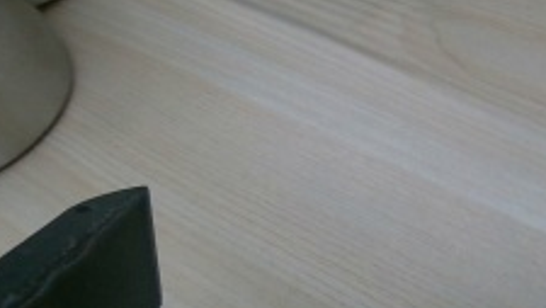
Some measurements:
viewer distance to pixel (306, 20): 22.6 cm.
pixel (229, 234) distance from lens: 17.7 cm.
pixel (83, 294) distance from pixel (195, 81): 15.5 cm.
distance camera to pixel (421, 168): 17.5 cm.
